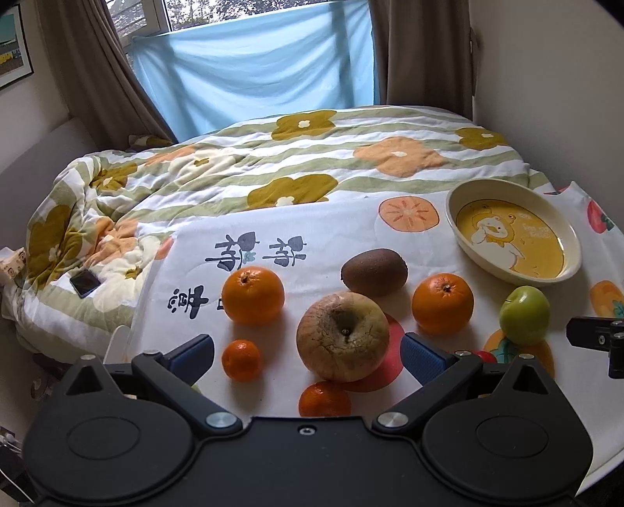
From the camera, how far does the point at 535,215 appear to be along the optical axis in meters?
0.325

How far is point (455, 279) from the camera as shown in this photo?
238mm

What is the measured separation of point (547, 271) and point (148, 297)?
49.8 centimetres

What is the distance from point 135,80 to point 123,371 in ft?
5.712

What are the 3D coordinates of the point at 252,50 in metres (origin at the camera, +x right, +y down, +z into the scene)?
(-0.288, -1.161, 1.189)

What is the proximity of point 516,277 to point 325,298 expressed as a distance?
19.8cm

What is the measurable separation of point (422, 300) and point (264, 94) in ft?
5.075

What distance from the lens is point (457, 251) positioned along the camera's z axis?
0.316m

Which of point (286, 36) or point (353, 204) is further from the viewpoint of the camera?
point (286, 36)

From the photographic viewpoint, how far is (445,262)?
308mm

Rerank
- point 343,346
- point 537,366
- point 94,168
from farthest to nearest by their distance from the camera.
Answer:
1. point 94,168
2. point 343,346
3. point 537,366

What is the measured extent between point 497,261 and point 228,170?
2.969 feet

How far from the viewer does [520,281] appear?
243 mm

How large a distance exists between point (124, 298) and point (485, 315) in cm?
70.5

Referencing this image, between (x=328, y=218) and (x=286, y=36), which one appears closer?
(x=328, y=218)

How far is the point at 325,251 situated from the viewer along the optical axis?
13.65 inches

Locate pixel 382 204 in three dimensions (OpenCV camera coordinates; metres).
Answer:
(0.107, -0.093, 0.395)

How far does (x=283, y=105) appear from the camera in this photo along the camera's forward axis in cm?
142.8

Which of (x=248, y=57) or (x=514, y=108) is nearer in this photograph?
(x=514, y=108)

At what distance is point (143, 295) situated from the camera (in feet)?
1.054

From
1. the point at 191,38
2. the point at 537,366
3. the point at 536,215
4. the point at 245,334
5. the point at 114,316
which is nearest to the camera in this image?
the point at 537,366

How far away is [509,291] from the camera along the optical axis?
0.867 feet

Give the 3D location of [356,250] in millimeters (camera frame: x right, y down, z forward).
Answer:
(58, -23, 341)
